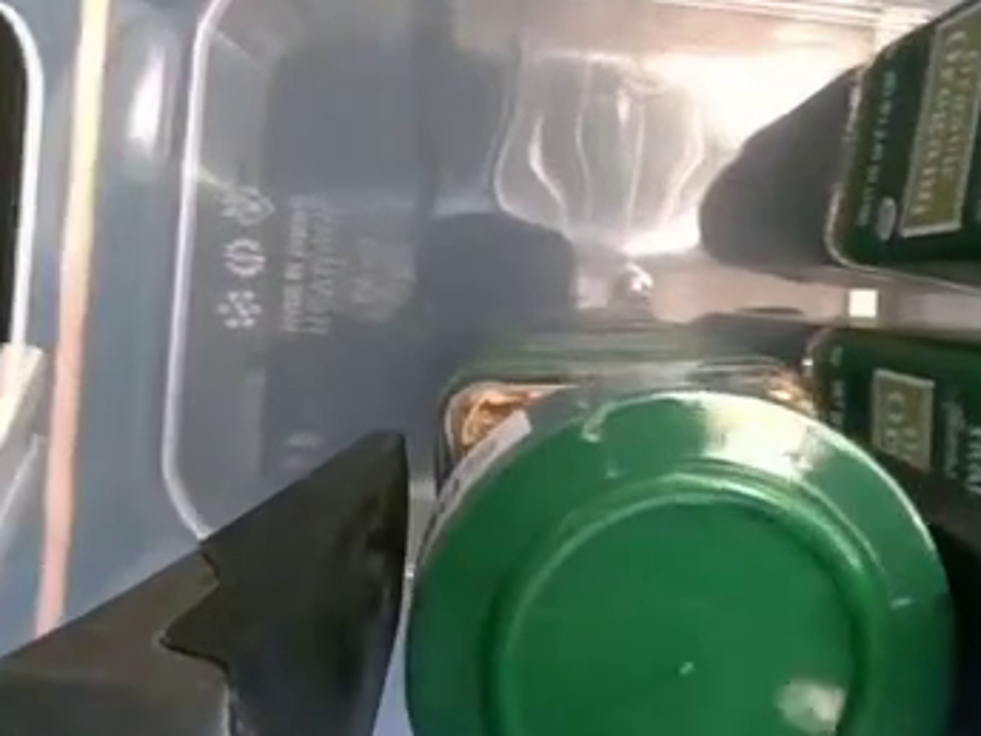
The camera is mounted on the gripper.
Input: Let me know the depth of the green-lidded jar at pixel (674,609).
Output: 7.2 cm
